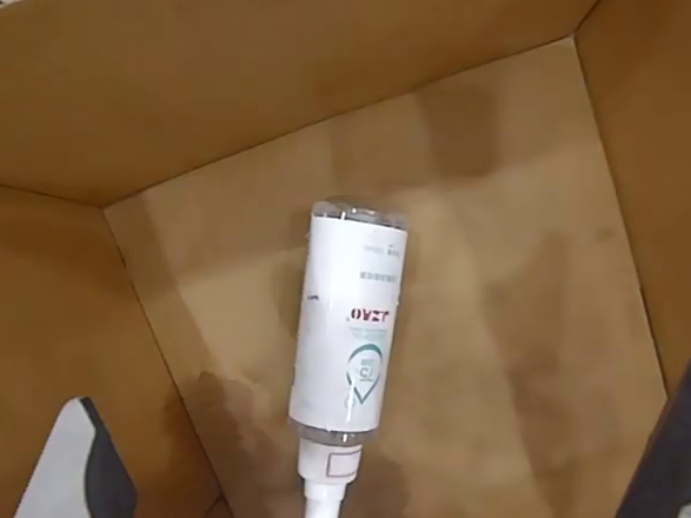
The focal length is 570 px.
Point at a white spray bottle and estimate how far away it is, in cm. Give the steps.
Position in the image: (349, 323)
Opposite edges: (295, 363), (386, 373)
Apparent size = sqrt((386 - 295)^2 + (373 - 363)^2) = 92 px
Physical size ≈ 3.6 cm
Distance from the camera = focal length * physical size / apparent size = 570 * 3.6 / 92 = 22.3 cm
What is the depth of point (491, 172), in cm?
24.3
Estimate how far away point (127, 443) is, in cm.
20.9
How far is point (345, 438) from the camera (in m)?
0.235
